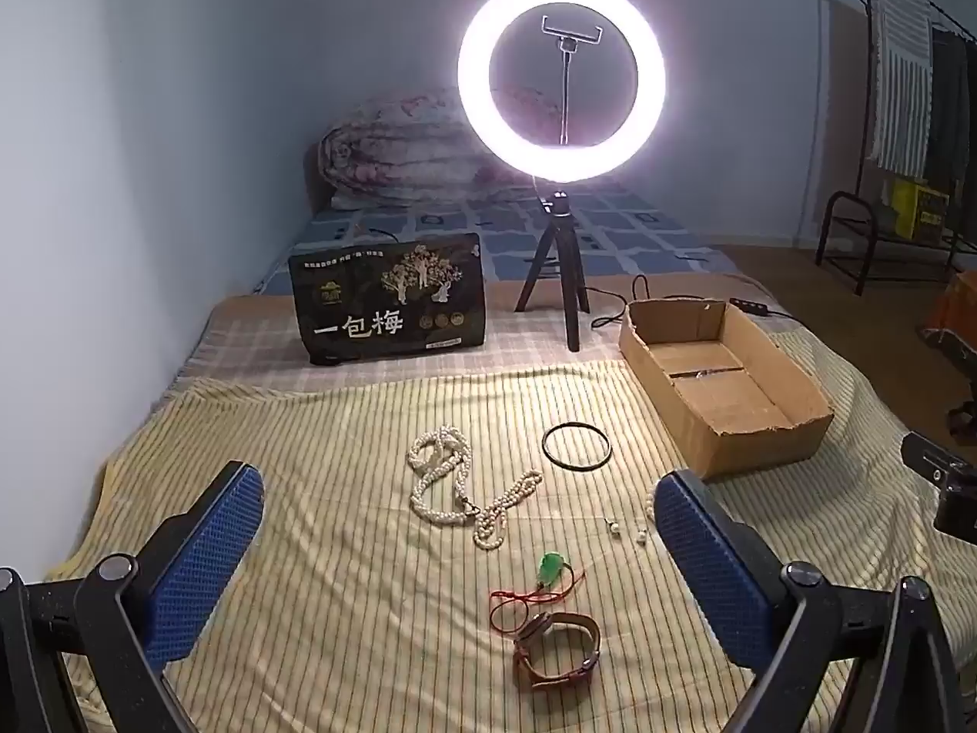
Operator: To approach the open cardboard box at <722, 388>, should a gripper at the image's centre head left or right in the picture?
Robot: right
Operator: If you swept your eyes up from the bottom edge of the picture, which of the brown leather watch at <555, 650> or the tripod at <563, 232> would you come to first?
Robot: the brown leather watch
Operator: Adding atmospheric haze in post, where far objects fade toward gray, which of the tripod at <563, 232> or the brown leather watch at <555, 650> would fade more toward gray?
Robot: the tripod
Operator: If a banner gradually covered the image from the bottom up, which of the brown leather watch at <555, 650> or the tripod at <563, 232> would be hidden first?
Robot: the brown leather watch
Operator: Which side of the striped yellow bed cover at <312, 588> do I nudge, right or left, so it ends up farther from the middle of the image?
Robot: right
